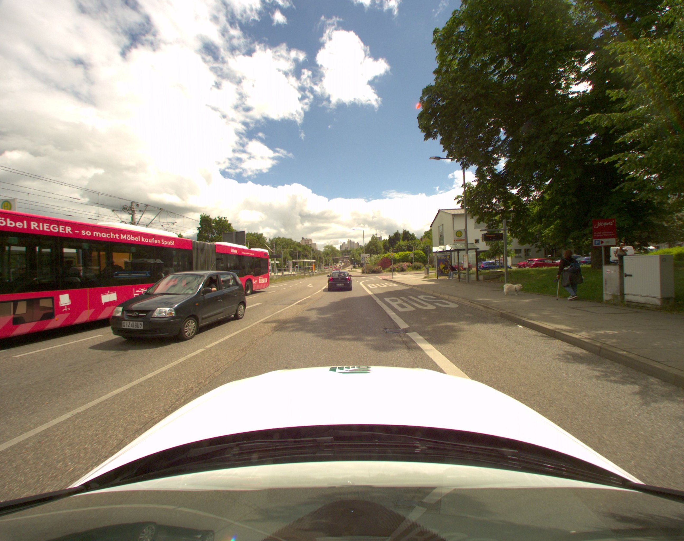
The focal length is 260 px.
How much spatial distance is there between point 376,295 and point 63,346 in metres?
11.5

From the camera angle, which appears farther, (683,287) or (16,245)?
(683,287)

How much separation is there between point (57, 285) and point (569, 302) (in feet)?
46.7

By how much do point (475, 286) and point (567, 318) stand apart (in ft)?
26.2

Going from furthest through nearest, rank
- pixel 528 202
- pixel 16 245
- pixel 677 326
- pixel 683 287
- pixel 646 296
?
pixel 528 202 → pixel 683 287 → pixel 646 296 → pixel 16 245 → pixel 677 326

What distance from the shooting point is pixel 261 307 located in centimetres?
1063

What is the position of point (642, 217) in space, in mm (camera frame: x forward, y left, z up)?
(12696, -14649, 2530)

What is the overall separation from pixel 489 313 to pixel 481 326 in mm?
1575

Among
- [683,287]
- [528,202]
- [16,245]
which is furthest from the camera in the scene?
[528,202]

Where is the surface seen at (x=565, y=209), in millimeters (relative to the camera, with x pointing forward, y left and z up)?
(13980, -11951, 3198)

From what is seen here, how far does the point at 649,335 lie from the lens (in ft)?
14.1

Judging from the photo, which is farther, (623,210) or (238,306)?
(623,210)

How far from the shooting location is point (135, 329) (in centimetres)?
519

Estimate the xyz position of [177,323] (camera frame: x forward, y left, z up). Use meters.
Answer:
(5.43, 3.60, -1.14)

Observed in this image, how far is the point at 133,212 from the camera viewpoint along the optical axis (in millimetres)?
20521

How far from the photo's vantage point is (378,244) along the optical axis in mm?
72152

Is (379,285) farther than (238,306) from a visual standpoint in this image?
Yes

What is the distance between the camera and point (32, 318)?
18.2 ft

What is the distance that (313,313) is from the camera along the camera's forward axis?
881cm

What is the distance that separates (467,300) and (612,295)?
3.76 meters

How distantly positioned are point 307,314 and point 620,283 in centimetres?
914

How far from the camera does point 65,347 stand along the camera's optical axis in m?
5.38

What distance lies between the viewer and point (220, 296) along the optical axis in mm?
6965
